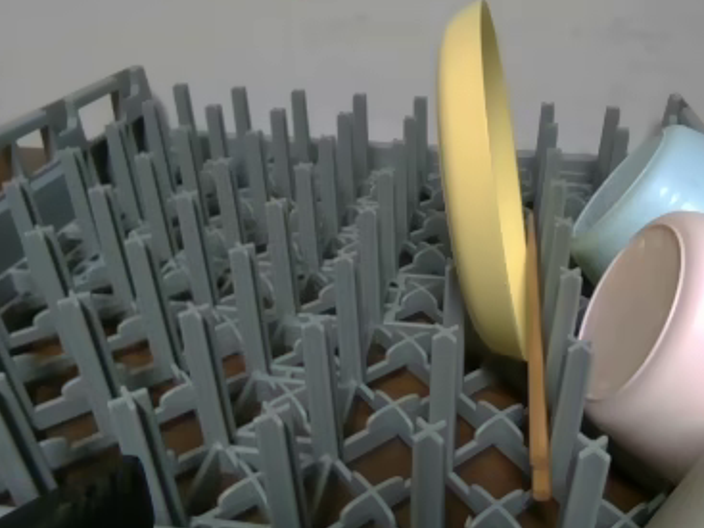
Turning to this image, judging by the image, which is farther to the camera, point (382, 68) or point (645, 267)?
point (382, 68)

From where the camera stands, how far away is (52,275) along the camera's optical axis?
1.172 feet

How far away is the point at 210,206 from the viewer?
0.553 meters

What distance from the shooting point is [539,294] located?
37.9 centimetres

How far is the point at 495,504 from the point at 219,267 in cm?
25.6

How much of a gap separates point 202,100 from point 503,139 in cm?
37.8

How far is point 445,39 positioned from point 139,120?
41.6 cm

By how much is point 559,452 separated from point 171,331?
8.60 inches

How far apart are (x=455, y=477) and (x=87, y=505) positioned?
219 millimetres

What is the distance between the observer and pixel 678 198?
0.296 metres

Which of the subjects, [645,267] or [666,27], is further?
[666,27]

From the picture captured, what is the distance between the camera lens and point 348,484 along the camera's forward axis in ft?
0.926

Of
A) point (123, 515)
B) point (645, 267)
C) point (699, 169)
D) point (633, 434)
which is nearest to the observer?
point (123, 515)

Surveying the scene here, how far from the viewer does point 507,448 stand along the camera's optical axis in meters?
0.297

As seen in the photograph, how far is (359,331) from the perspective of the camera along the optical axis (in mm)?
330

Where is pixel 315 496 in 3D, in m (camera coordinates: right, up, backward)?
(-0.016, -0.103, -0.280)

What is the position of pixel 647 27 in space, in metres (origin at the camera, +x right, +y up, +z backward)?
(0.252, 0.202, -0.505)

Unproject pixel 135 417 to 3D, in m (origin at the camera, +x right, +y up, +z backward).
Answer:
(-0.074, -0.053, -0.226)

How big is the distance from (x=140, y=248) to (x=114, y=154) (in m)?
0.263

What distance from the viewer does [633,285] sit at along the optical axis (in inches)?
10.09

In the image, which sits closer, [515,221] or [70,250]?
[515,221]

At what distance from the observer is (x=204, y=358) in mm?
280

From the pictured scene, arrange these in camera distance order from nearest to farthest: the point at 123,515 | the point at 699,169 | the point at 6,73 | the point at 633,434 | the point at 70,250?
the point at 123,515 → the point at 633,434 → the point at 699,169 → the point at 70,250 → the point at 6,73
